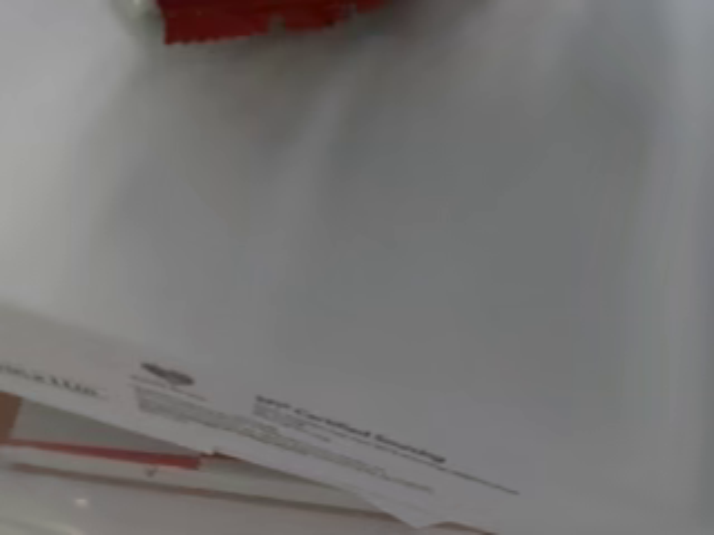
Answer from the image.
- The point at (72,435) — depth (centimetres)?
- Depth: 18.8 centimetres.
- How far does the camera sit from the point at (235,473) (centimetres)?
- It's about 20.6 centimetres away.
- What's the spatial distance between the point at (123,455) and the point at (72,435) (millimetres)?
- Around 15 millimetres.
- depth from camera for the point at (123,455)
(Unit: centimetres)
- 19.0 centimetres.
